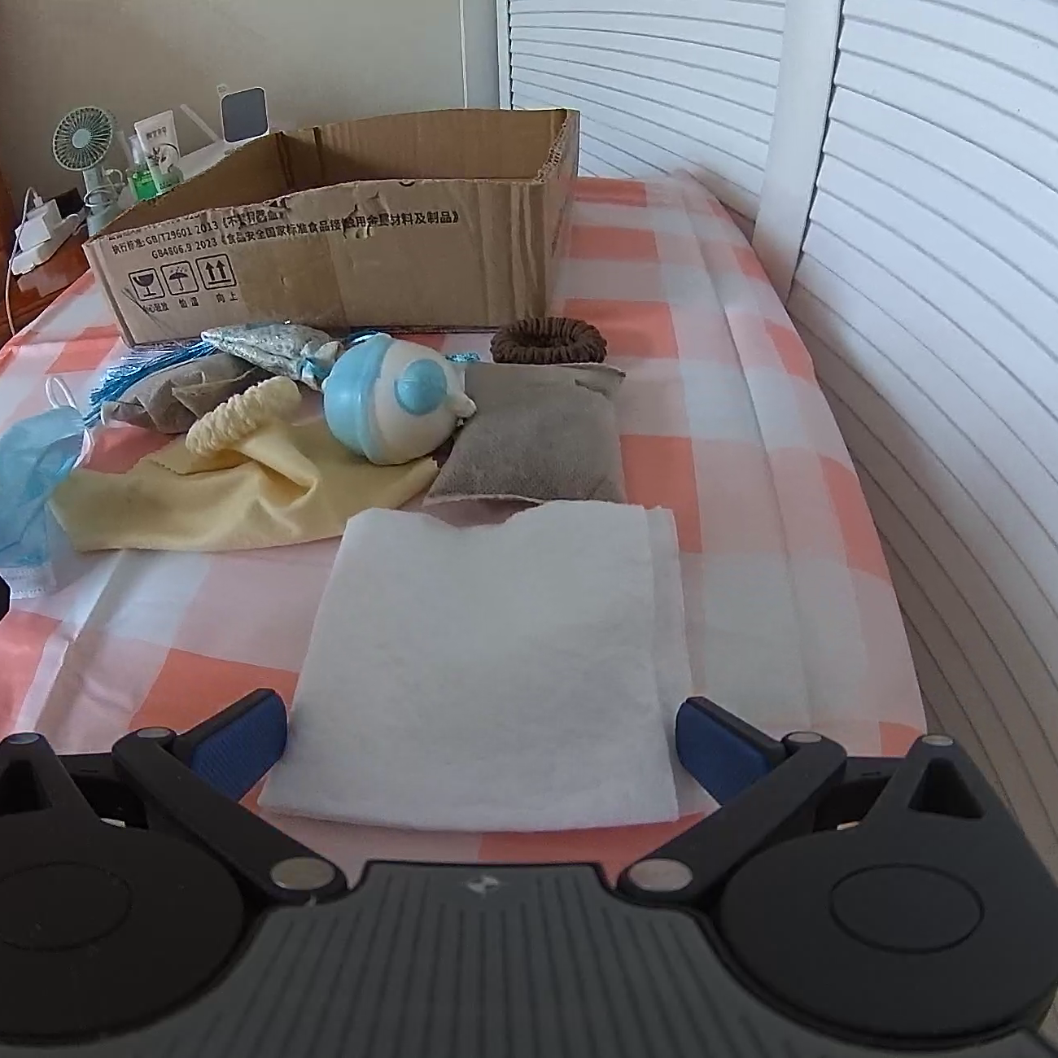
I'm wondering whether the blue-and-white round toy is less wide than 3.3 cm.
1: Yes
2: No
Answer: 2
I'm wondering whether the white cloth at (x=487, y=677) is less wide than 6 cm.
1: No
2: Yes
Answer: 1
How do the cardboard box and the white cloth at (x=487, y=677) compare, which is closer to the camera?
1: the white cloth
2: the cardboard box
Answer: 1
